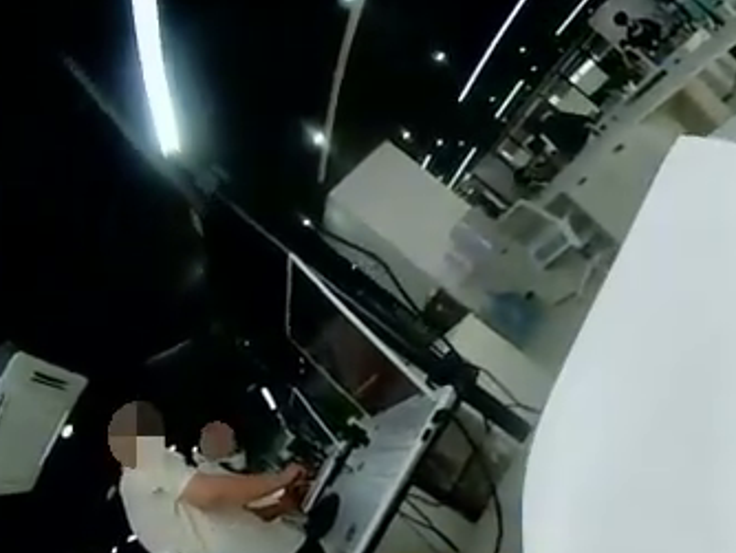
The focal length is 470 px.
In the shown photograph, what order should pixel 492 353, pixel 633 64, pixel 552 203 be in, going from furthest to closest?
pixel 633 64
pixel 552 203
pixel 492 353

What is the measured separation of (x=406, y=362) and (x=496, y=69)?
516.3 cm

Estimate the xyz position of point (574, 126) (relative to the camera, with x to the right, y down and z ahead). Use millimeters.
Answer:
(1997, -1642, 4347)

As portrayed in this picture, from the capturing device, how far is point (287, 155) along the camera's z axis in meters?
4.175

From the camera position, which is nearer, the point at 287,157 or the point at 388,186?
the point at 287,157

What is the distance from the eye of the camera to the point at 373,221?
464.1 cm

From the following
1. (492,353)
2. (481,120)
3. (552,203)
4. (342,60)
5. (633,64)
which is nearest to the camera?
(492,353)

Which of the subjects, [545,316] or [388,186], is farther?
[388,186]

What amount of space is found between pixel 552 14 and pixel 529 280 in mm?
3415

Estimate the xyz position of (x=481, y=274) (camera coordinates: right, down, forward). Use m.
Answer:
(1.024, -0.026, 4.154)

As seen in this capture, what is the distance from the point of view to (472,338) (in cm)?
199.4

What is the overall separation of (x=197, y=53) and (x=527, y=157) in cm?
348.1

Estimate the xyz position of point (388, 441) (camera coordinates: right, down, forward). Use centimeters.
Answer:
(2.3, 22.6, 61.7)

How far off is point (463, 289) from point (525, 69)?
2728 mm

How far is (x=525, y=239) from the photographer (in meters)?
3.328

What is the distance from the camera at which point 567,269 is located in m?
3.208

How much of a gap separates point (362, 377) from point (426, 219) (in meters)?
4.072

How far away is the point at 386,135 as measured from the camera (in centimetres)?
517.5

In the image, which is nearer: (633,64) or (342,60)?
(342,60)

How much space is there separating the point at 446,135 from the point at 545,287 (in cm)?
248.9

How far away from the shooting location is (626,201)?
7.753 feet

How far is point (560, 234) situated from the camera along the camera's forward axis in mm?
2993

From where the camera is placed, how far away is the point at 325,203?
16.291ft
